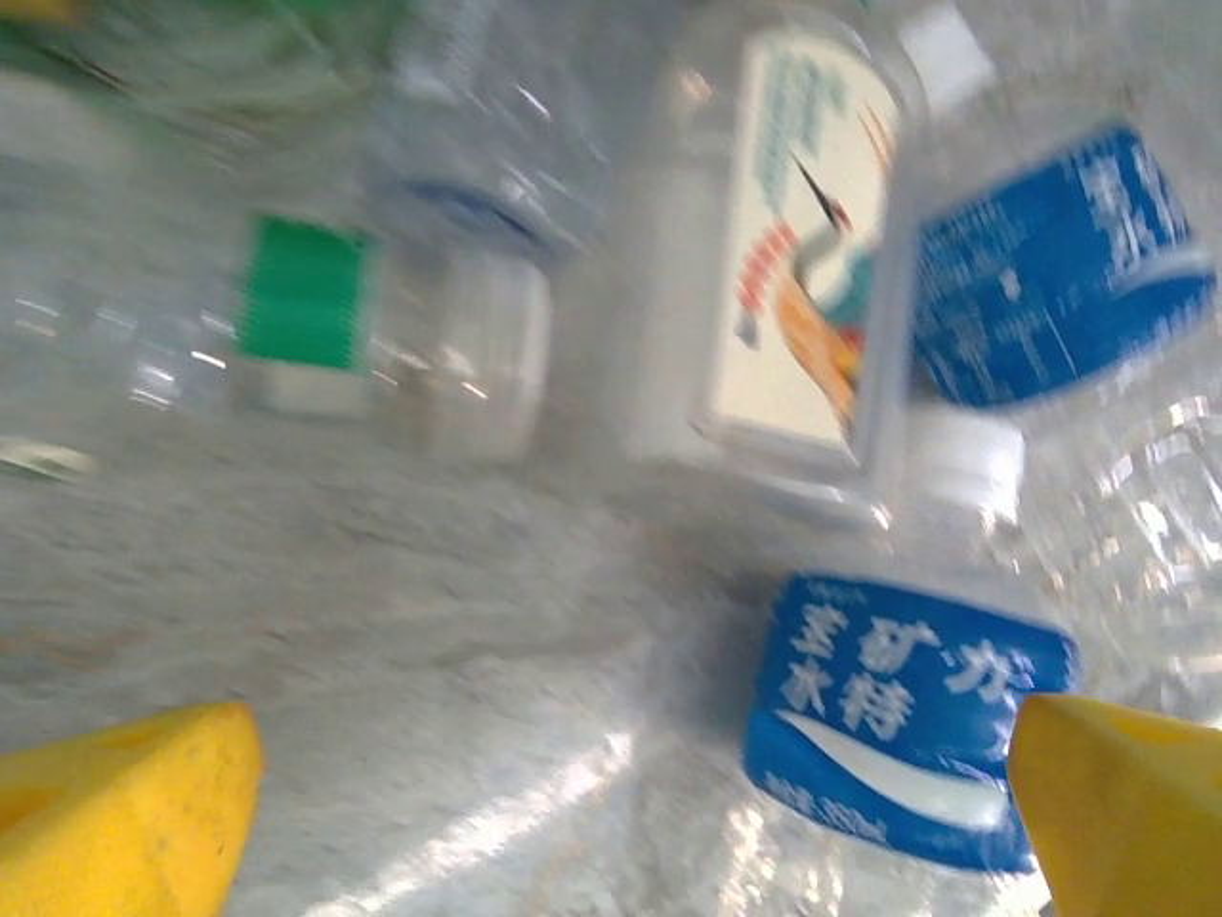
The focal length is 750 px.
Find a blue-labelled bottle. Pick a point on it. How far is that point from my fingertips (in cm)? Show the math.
Where the fingertips would meet: at (630, 741), depth ≈ 9.3 cm
Blue-labelled bottle: at (898, 717), depth ≈ 13.6 cm
Ahead = object depth − fingertip depth = 13.6 − 9.3 = 4.3 cm
Right of the fingertips ≈ 4.9 cm
Down from the fingertips ≈ 1.2 cm
Distance = √(ahead² + right² + down²) = √(4.3² + 4.9² + 1.2²) = 6.6 cm
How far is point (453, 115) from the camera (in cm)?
12.6
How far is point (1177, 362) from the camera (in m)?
0.242
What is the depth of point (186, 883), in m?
0.080
